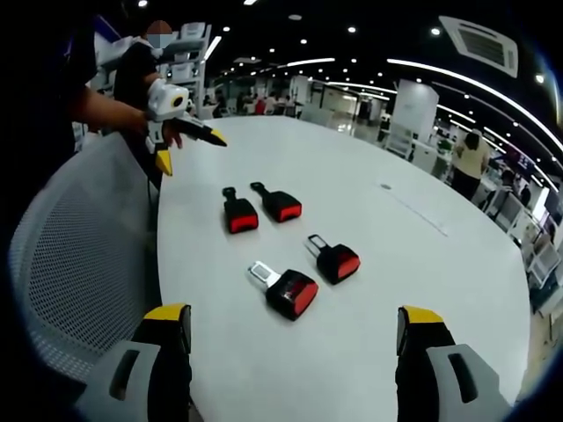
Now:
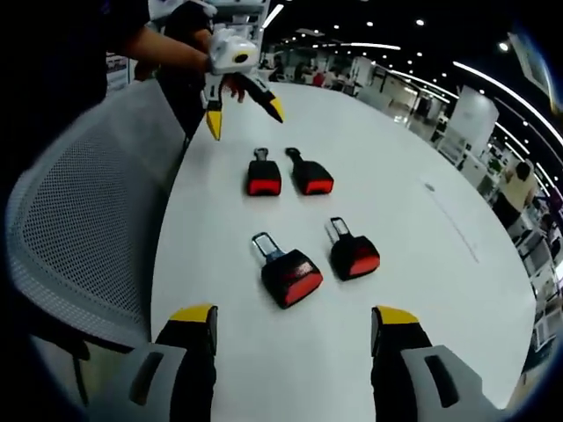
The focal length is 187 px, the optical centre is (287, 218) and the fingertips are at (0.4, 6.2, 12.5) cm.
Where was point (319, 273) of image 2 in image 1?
[315, 283]
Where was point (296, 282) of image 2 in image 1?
[299, 295]
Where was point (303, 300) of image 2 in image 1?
[306, 309]
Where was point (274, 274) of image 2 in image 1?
[278, 294]
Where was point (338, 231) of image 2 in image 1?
[317, 246]
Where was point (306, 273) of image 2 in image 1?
[304, 286]
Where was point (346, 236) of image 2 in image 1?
[325, 248]
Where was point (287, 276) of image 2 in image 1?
[290, 293]
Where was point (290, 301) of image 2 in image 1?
[298, 313]
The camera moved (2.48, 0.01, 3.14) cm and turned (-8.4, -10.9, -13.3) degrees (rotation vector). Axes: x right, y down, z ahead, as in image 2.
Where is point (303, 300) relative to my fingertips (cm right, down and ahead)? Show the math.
In image 1: (306, 309)
Lens distortion: small
With the camera's turn undone = (306, 309) rotated by (8.4, 10.9, 13.3) degrees = (323, 285)
Parallax in x = 323 - 303 = 20 px
Pixels from centre = 323 - 287 = 36 px
Depth = (focal length × move right - pixels from centre × move ahead) / parallax = (187 × 2.48 - 36 × 3.14) / 20 = (463.76 - 113.04) / 20 = 350.72 / 20 = 17.5 cm
Right of the camera ≈ 1.6 cm
Down from the camera ≈ 8.2 cm
From the fingertips = (right, down, depth) - fingertips = (1.6, 8.2, 17.5) - (0.4, 6.2, 12.5) = (1.2, 2.0, 5.0) cm
If I closed now, would that point be between the fingertips? no
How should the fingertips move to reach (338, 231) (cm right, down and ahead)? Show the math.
In image 1: (317, 246)
Lens distortion: too large to triangulate
Depth by eye ≈ 24.6 cm
Right of the camera = (x - centre x) × depth / focal length = (338 - 287) × 24.6 / 187 = 6.7 cm
Down from the camera = (y - centre y) × depth / focal length = (231 - 218) × 24.6 / 187 = 1.7 cm
From the fingertips = (right, down, depth) - fingertips = (6.7, 1.7, 24.6) - (0.4, 6.2, 12.5) = (6.3, -4.5, 12.1) cm
If I closed now, would that point be between the fingertips? no
